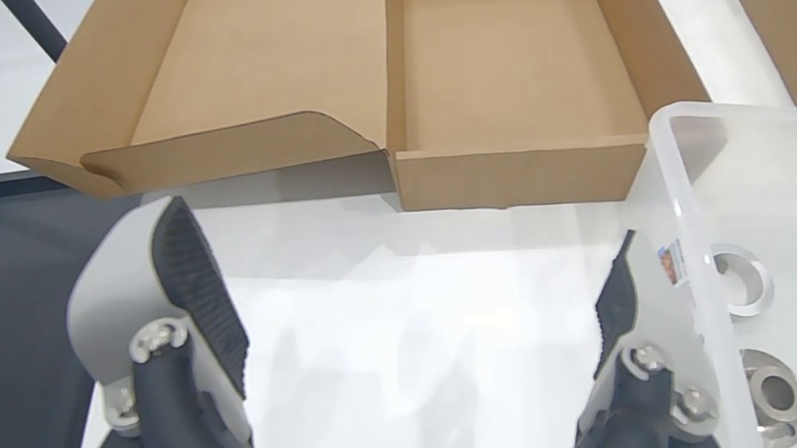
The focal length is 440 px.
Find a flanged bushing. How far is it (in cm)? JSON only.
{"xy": [775, 394], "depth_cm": 24.3}
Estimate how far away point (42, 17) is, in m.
0.41
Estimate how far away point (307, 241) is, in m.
0.32
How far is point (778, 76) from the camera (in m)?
0.38
